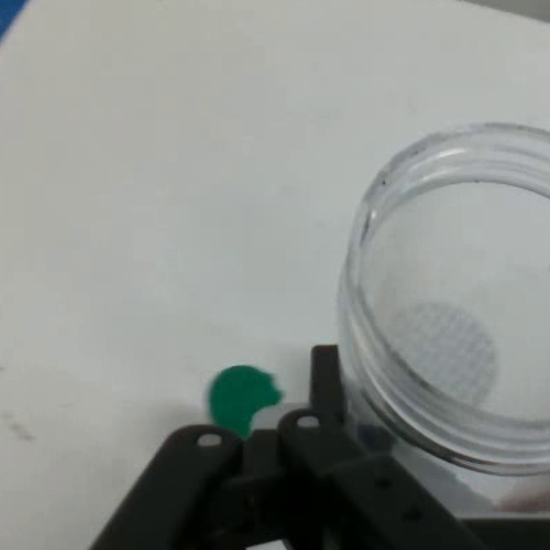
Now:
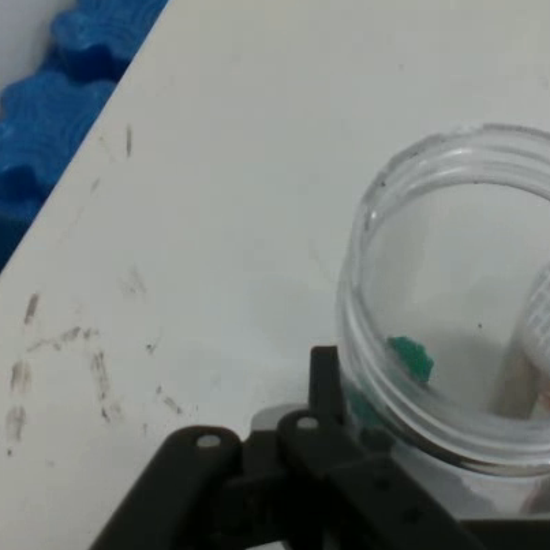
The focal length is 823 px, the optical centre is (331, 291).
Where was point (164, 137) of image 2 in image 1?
[23, 141]
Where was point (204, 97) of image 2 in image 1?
[68, 100]
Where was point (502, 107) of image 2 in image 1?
[374, 126]
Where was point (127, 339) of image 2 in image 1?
out of view
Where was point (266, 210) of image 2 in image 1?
[131, 224]
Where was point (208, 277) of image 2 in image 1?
[65, 294]
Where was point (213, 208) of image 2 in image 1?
[74, 219]
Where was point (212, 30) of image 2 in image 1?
[79, 29]
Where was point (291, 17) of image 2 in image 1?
[164, 19]
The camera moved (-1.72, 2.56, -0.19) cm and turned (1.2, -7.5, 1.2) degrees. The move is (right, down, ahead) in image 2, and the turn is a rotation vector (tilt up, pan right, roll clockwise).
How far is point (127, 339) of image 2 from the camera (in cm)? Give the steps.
In image 1: out of view, so can't triangulate
Depth by eye: about 52.5 cm
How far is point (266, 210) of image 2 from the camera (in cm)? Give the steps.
In image 1: (131, 224)
Lens distortion: small
With the camera's turn undone = (131, 224) rotated by (-1.2, 7.5, -1.2) degrees = (241, 246)
Shift in y = 246 - 210 = 36 px
Pixels from centre = 246 - 291 = -45 px
Depth = (focal length * move down - pixels from centre * move ahead) / shift = (823 * 2.56 - (-45) * (-0.19)) / 36 = (2106.88 - 8.55) / 36 = 2098.33 / 36 = 58.3 cm
